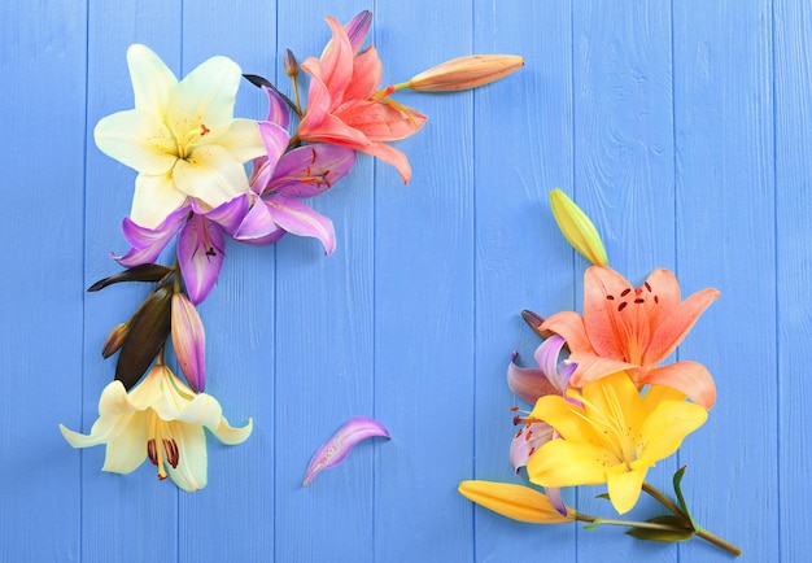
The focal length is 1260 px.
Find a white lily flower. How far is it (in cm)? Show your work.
Position in the image: (158, 428)
Edges: (60, 424), (249, 435)
Size in pixels = √((249 − 60)² + (435 − 424)²) = 189 px
Real size ≈ 14.8 cm
Distance = focal length × real size ÷ size in pixels = 1260 × 14.8 ÷ 189 = 98.7 cm
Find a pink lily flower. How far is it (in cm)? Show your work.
Position in the image: (634, 332)
Edges: (557, 313), (712, 378)
Size in pixels = √((712 − 557)² + (378 − 313)²) = 168 px
Real size ≈ 13.0 cm
Distance = focal length × real size ÷ size in pixels = 1260 × 13.0 ÷ 168 = 97.5 cm
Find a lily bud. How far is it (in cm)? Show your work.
Position in the image: (466, 73)
Edges: (409, 84), (523, 60)
Size in pixels = √((523 − 409)² + (84 − 60)²) = 116 px
Real size ≈ 9.3 cm
Distance = focal length × real size ÷ size in pixels = 1260 × 9.3 ÷ 116 = 101.0 cm
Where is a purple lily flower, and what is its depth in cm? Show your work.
Position in the image: (531, 395)
Edges: (545, 340), (555, 509)
Size in pixels = √((555 − 545)² + (509 − 340)²) = 169 px
Real size ≈ 13.1 cm
Distance = focal length × real size ÷ size in pixels = 1260 × 13.1 ÷ 169 = 97.7 cm
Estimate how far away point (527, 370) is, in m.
0.982
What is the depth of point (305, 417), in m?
1.014
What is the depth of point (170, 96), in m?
0.955
